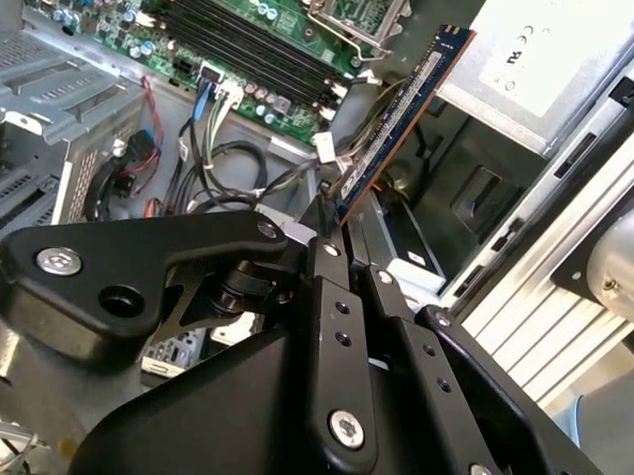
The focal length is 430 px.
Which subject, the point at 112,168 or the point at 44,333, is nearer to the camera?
the point at 44,333

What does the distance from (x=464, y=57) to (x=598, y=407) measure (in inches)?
13.43

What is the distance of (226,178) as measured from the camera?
15.51 inches

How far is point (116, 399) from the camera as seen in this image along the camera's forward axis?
65 mm

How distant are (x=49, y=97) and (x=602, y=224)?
1.659 ft

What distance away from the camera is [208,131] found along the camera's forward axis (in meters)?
0.313

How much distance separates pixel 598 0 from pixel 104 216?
1.051ft

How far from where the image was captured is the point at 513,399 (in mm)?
93

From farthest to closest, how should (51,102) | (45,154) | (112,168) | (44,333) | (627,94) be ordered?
1. (45,154)
2. (112,168)
3. (51,102)
4. (627,94)
5. (44,333)

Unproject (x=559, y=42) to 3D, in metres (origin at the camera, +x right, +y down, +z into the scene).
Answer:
(0.118, -0.095, 0.205)

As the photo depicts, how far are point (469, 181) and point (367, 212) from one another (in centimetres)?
10.1

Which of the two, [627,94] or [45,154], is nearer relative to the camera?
[627,94]

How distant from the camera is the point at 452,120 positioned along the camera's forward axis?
374 millimetres

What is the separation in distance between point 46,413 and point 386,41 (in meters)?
0.313

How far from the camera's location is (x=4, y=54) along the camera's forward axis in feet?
0.901

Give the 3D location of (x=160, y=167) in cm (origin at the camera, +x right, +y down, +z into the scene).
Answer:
(-14.1, -6.3, 38.0)

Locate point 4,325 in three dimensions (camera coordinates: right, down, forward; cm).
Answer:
(-4.8, 1.4, 6.4)

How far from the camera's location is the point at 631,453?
332 mm

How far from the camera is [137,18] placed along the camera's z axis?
30.0 centimetres

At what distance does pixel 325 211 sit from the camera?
0.148 meters

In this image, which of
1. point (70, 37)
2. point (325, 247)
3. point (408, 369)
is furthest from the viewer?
point (70, 37)

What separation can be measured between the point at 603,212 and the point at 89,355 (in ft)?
1.656

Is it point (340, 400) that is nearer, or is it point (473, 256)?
point (340, 400)
